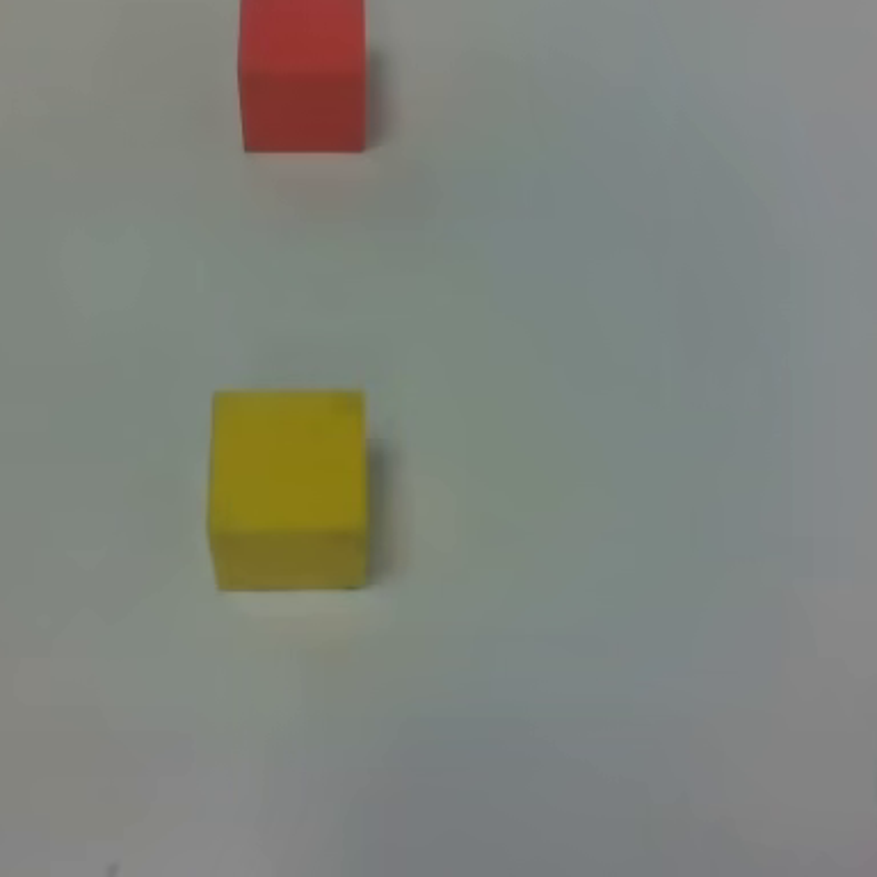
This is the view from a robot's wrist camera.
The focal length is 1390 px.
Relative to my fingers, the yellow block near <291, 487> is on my left.
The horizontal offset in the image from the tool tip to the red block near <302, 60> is 0.6 cm to the left.
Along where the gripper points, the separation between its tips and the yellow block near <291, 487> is 20.9 cm.
